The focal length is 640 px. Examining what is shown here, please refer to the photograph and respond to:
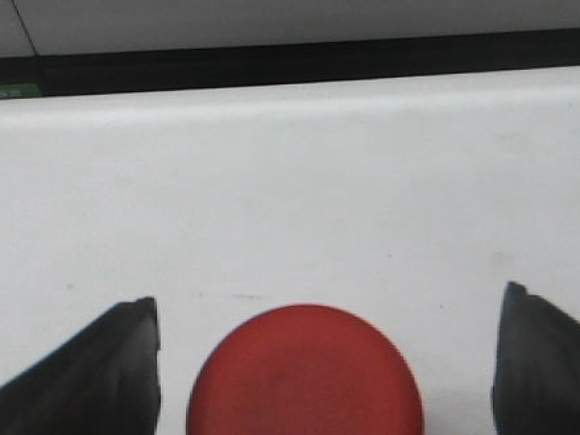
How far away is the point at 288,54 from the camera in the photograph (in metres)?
0.257

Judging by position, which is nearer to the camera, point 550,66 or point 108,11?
point 108,11

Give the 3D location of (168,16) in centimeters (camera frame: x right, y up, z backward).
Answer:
(-4.5, 7.4, -23.9)

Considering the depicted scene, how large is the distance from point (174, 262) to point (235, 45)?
0.094m

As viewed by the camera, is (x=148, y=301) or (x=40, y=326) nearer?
(x=148, y=301)

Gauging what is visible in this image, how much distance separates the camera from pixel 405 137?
0.236m

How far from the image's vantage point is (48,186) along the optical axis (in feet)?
0.747

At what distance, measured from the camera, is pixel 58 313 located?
0.201 m

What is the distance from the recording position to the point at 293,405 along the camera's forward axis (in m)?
0.105

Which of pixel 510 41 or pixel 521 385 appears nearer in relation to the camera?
pixel 521 385

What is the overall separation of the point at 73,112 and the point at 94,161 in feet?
0.087

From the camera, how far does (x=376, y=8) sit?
0.240 meters

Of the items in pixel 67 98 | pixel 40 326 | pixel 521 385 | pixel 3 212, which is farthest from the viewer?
pixel 67 98

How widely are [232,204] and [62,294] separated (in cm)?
5.9

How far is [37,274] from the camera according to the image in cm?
20.8

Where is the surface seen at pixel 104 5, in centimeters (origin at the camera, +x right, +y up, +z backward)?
(-6.6, 7.6, -23.3)

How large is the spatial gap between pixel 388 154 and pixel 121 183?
0.094 meters

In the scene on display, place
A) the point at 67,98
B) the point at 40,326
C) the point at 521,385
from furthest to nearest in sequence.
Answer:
the point at 67,98, the point at 40,326, the point at 521,385

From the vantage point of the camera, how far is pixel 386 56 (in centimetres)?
25.8

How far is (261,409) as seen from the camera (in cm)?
10.5

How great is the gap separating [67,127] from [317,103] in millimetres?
93

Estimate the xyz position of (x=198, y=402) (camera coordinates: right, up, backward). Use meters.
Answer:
(-0.015, -0.030, -0.108)

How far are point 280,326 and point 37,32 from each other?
0.180 meters
